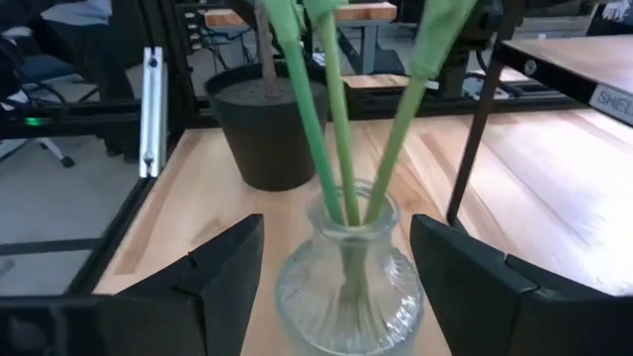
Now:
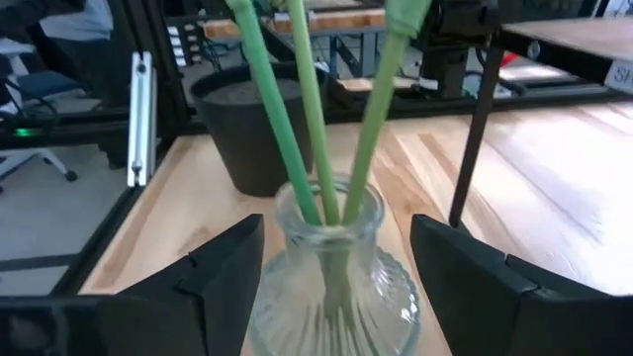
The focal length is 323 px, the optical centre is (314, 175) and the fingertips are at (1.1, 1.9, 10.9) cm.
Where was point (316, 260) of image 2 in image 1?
[338, 254]
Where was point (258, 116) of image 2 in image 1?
[271, 116]
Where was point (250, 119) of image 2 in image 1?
[263, 118]
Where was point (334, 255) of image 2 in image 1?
[354, 251]
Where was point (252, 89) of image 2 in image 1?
[262, 87]
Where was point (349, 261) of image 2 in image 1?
[367, 256]
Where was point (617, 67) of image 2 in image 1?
[601, 91]
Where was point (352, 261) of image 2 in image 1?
[369, 256]
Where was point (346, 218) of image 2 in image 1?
[366, 220]
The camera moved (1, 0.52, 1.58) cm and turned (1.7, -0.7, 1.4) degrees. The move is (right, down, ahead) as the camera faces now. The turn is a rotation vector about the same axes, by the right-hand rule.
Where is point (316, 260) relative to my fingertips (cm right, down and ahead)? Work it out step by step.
In image 1: (338, 254)
Lens distortion: small
Without the rotation = (338, 254) rotated by (-1.7, 0.7, -1.4) degrees = (344, 264)
Shift in x = 344 − 316 = 28 px
Pixels from centre = 344 − 314 = 30 px
Depth = (focal length × move right − pixels from centre × move ahead) / shift = (323 × 1 − 30 × 1.58) / 28 = (323 − 47.4) / 28 = 275.6 / 28 = 9.8 cm
Right of the camera = (x − centre x) × depth / focal length = (316 − 314) × 9.8 / 323 = 0.1 cm
Down from the camera = (y − centre y) × depth / focal length = (260 − 175) × 9.8 / 323 = 2.6 cm
Offset = (right, down, depth) − fingertips = (0.1, 2.6, 9.8) − (1.1, 1.9, 10.9) = (-1.0, 0.7, -1.1) cm
Between the fingers? yes
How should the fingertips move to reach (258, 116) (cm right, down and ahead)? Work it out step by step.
In image 1: (271, 116)
Lens distortion: small
Without the rotation = (271, 116) rotated by (-1.7, 0.7, -1.4) degrees = (274, 127)
Shift in x = 274 − 258 = 16 px
Pixels from centre = 274 − 314 = -40 px
Depth = (focal length × move right − pixels from centre × move ahead) / shift = (323 × 1 − (-40) × 1.58) / 16 = (323 − (-63.2)) / 16 = 386.2 / 16 = 24.1 cm
Right of the camera = (x − centre x) × depth / focal length = (258 − 314) × 24.1 / 323 = -4.2 cm
Down from the camera = (y − centre y) × depth / focal length = (116 − 175) × 24.1 / 323 = -4.4 cm
Offset = (right, down, depth) − fingertips = (-4.2, -4.4, 24.1) − (1.1, 1.9, 10.9) = (-5.3, -6.3, 13.2) cm
Between the fingers? no
